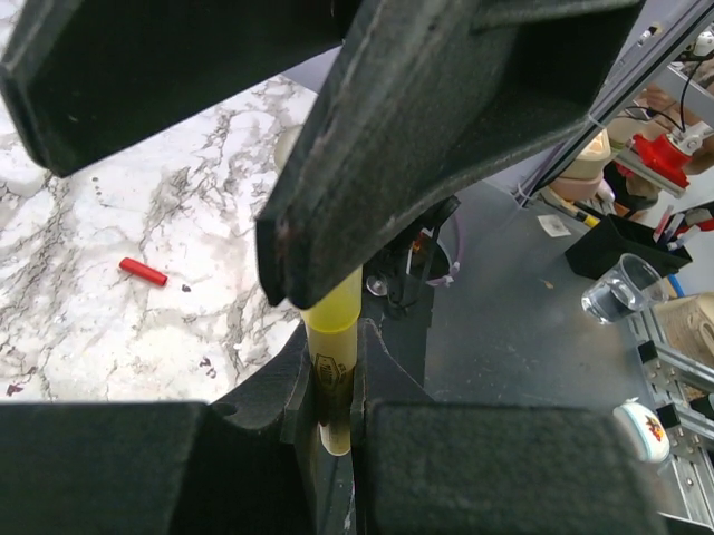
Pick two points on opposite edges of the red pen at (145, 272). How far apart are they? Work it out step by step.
Physical span ≈ 4.5 cm
Endpoints: (121, 260), (166, 283)
Span in the image = √((166 - 121)² + (283 - 260)²) = 51 px
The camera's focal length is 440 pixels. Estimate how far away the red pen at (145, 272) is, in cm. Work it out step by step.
Depth = focal length · physical span / span in the image = 440 · 4.5 / 51 = 38.8 cm
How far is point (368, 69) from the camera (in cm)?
3.9
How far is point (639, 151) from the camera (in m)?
1.252
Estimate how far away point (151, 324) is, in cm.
38.6
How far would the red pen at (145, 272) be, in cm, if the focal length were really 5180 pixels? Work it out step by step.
Depth = focal length · physical span / span in the image = 5180 · 4.5 / 51 = 457.1 cm
